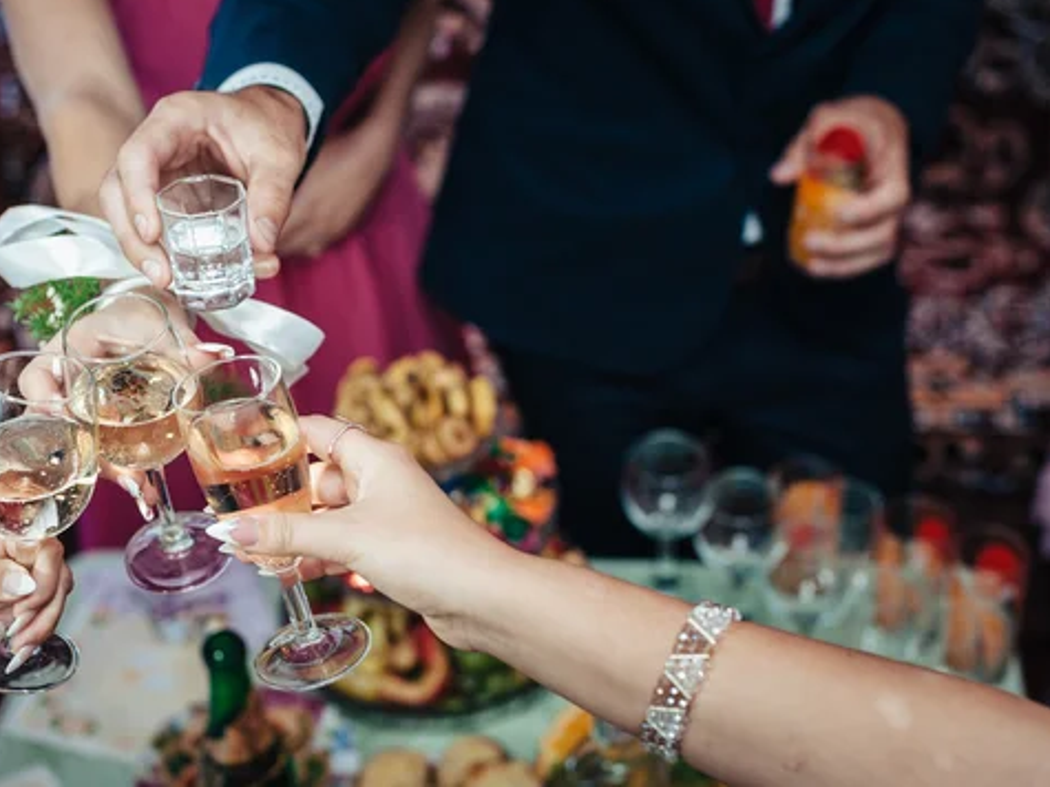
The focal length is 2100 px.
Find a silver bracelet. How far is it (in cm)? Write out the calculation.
Position in the image: (684, 679)
Edges: (653, 752), (715, 604)
Span in the image = sqrt((715 - 653)^2 + (752 - 604)^2) = 160 px
True span ≈ 7.4 cm
Depth = focal length * true span / span in the image = 2100 * 7.4 / 160 = 97.1 cm
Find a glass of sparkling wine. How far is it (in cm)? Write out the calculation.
Position in the image: (25, 485)
Edges: (16, 688), (34, 352)
Span in the image = sqrt((34 - 16)^2 + (688 - 352)^2) = 336 px
True span ≈ 16.0 cm
Depth = focal length * true span / span in the image = 2100 * 16.0 / 336 = 100.0 cm
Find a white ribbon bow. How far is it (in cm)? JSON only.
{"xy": [105, 259], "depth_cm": 105.0}
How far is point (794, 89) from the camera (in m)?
1.527
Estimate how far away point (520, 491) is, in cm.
148.8
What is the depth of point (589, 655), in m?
0.979
